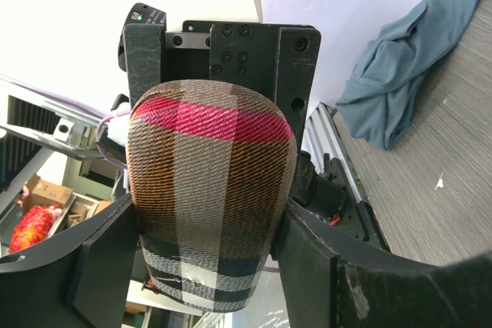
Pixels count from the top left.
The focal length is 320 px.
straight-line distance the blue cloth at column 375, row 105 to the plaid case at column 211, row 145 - 45 centimetres
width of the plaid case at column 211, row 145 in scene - 6 centimetres
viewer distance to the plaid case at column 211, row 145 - 10 centimetres
